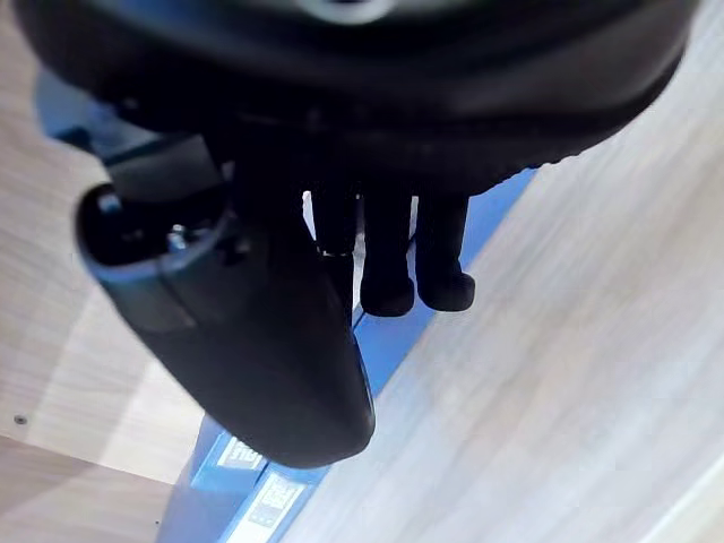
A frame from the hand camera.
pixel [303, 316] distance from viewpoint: 0.060 meters
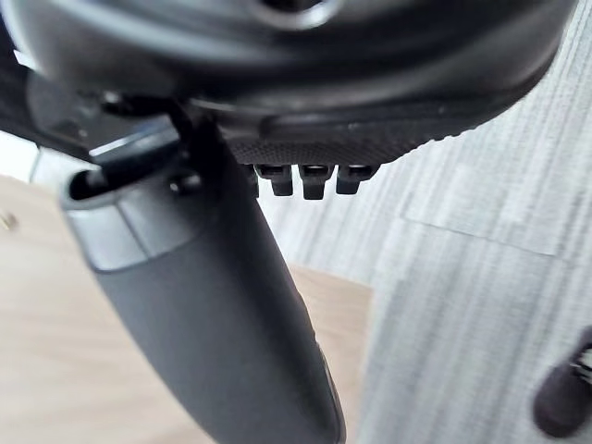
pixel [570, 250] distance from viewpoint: 0.486 meters
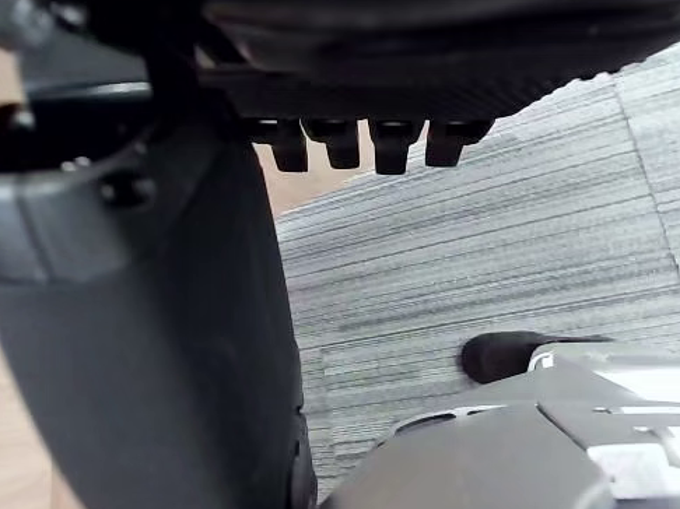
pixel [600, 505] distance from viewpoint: 0.072 meters
